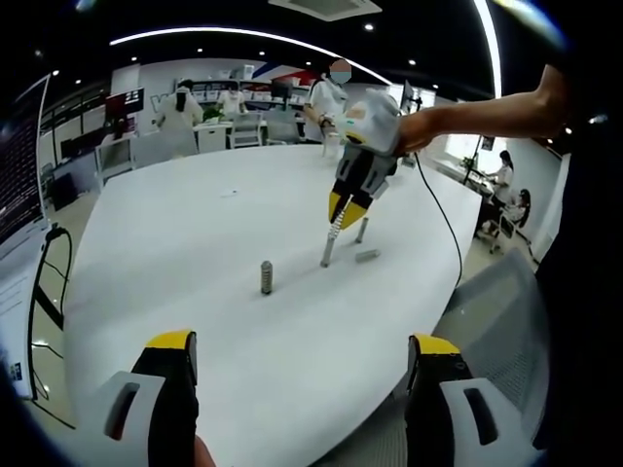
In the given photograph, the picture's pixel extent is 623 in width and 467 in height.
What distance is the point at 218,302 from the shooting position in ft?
0.880

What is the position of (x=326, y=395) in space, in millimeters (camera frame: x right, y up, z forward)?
(22, -171, 184)

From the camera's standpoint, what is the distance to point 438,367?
0.216 ft

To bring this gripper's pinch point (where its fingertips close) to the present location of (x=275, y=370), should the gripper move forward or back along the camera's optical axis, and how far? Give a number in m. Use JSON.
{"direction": "forward", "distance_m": 0.088}

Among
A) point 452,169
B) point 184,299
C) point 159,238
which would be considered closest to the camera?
point 184,299

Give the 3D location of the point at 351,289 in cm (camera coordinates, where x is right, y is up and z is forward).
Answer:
(7.3, -7.6, 32.3)

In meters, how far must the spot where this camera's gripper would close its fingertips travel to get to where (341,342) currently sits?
0.152

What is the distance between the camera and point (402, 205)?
0.658 m

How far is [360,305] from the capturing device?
0.297m

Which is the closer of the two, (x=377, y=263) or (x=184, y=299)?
(x=184, y=299)

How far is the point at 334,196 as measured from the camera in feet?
1.001

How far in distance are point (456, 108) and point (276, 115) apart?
95.01 inches

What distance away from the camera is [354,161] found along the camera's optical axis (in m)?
0.281

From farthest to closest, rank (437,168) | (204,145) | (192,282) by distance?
(437,168) → (204,145) → (192,282)

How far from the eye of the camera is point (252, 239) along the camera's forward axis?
0.395 m

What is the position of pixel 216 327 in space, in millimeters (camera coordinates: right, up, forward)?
(-118, -111, 235)

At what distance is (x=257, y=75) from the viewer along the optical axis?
172.36 inches

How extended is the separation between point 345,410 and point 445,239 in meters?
0.539

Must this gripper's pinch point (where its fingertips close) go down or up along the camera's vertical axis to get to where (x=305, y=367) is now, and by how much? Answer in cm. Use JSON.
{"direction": "down", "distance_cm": 8.8}

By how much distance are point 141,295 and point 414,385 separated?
356 millimetres

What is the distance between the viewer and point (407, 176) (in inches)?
42.09

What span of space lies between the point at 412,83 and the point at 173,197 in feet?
22.565

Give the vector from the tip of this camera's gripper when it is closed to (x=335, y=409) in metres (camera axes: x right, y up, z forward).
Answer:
(0.028, -0.124, 0.055)

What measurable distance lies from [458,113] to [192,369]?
410 mm

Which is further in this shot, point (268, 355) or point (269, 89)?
point (269, 89)

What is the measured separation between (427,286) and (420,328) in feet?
0.355
